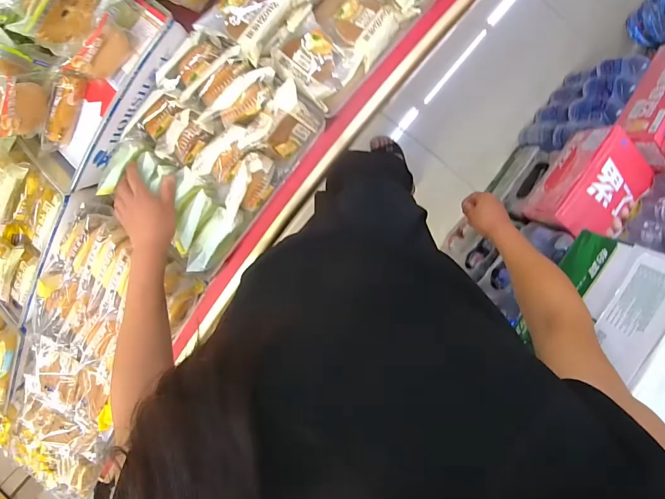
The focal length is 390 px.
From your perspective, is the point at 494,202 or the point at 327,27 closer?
the point at 327,27

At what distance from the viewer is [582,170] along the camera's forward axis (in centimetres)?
69.4

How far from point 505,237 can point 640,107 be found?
639 millimetres

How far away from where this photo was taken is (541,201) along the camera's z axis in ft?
2.58

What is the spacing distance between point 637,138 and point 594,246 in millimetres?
347

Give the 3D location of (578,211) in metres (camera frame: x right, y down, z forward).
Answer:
(0.516, -0.080, 0.698)

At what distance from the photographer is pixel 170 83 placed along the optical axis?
49.8cm

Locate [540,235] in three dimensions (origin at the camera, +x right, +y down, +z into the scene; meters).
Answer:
(0.456, -0.030, 0.770)

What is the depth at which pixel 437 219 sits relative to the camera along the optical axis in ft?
4.37

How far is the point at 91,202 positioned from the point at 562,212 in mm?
880

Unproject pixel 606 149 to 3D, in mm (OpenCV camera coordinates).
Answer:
(588, -217, 666)

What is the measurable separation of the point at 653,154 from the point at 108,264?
1076mm

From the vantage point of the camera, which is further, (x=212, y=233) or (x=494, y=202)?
(x=494, y=202)

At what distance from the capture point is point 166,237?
479mm

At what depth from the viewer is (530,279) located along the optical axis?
410mm

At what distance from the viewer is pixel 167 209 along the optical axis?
1.622 feet

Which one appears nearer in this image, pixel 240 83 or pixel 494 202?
pixel 240 83

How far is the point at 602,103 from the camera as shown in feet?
2.78

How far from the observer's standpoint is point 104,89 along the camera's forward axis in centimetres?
49.2

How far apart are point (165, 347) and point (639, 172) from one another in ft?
3.16

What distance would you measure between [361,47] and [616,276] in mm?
505
